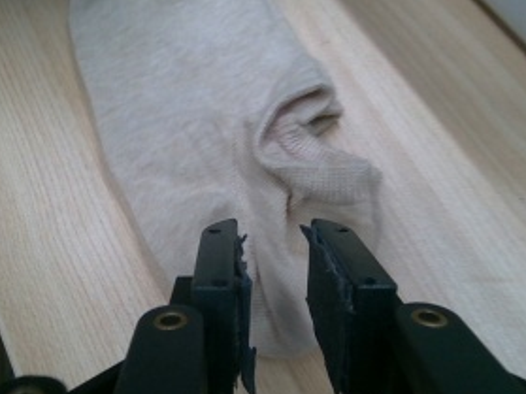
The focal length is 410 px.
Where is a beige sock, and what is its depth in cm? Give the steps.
Position in the image: (210, 89)
Edge pixels: (131, 204), (334, 100)
Size in pixels = √((334 − 131)² + (204 − 100)²) = 228 px
Actual size ≈ 8.4 cm
Distance = focal length × actual size ÷ size in pixels = 410 × 8.4 ÷ 228 = 15.1 cm
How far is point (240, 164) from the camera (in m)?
0.142
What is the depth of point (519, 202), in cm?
14.2
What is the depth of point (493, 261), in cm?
13.7
